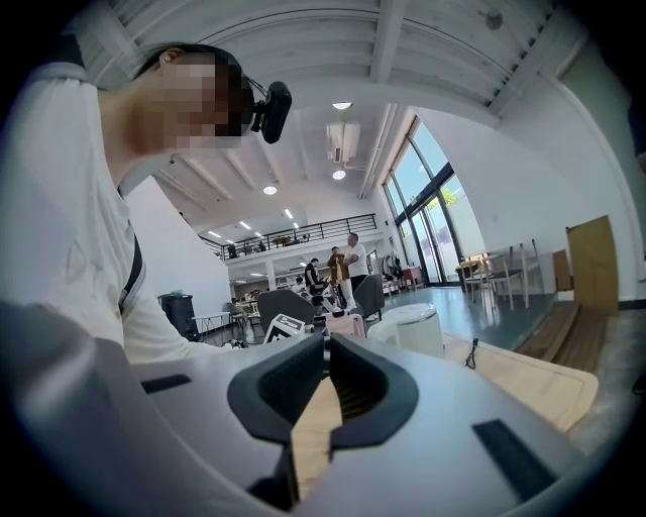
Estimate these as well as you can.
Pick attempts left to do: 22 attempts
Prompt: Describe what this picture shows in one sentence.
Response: A wide-angle view past a gripper's black jaws shows a person in a white top leaning in on the left, with a large white room behind where other people stand among tables and chairs.

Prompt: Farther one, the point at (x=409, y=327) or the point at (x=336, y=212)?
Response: The point at (x=336, y=212).

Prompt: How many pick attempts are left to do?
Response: 22 attempts

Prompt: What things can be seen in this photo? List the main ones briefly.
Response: Gripper, people, table, chairs, glass doors, railing, ceiling lights

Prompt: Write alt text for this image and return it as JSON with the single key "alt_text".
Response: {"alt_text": "Fisheye view from a gripper in a bright, high-ceilinged room, with a person in white at the left and others in the background"}

